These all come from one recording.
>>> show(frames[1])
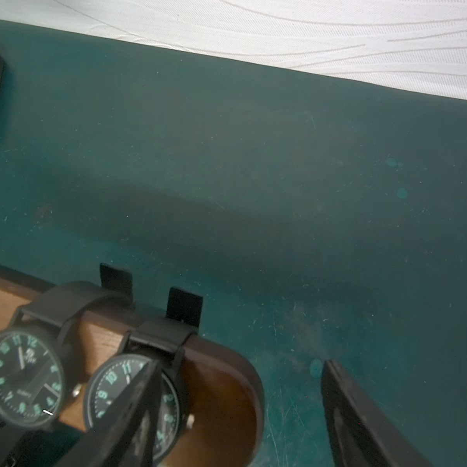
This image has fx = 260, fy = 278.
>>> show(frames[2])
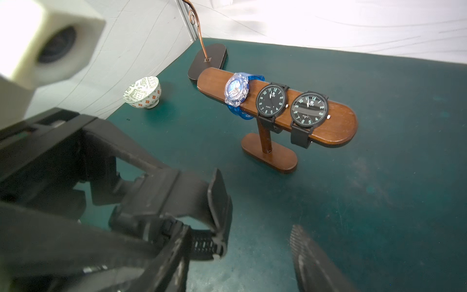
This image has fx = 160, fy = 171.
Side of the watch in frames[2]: right.
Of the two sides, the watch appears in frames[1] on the left.
